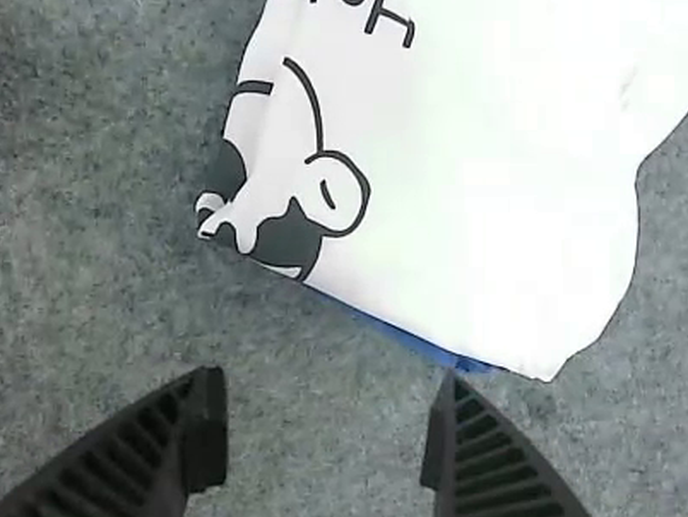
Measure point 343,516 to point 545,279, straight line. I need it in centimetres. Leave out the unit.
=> 11.5
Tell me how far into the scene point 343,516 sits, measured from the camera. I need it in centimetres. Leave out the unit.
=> 29.5
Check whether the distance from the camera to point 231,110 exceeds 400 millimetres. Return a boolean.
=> false
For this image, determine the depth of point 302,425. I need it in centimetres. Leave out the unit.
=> 29.1
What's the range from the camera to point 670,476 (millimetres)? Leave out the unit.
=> 346
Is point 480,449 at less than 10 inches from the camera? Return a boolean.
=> true
